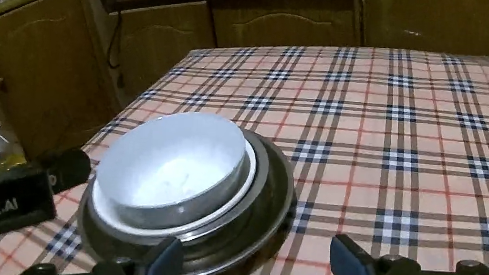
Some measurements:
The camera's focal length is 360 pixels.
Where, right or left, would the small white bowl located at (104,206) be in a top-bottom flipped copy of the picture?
left
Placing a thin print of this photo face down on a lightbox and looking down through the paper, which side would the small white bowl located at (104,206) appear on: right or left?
right
